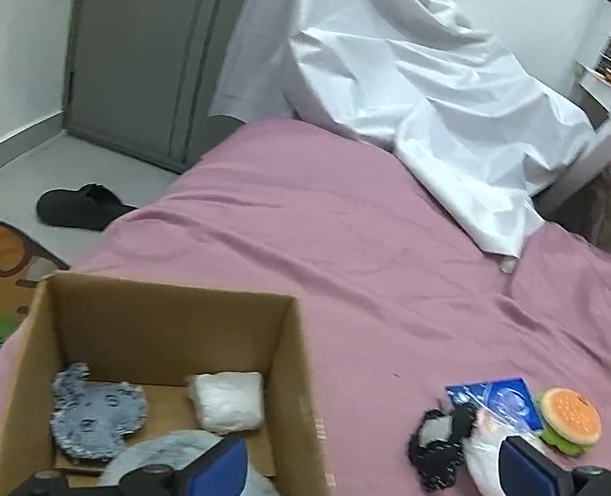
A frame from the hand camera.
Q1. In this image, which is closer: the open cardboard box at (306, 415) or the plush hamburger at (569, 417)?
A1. The open cardboard box

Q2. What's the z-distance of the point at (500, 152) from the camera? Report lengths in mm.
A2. 807 mm

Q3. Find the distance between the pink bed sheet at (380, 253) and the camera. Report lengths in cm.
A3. 52.9 cm

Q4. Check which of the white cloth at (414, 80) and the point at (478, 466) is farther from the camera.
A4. The white cloth at (414, 80)

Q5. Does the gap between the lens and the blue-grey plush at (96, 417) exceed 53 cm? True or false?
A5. False

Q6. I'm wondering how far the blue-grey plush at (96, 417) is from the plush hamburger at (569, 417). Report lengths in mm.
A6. 356 mm

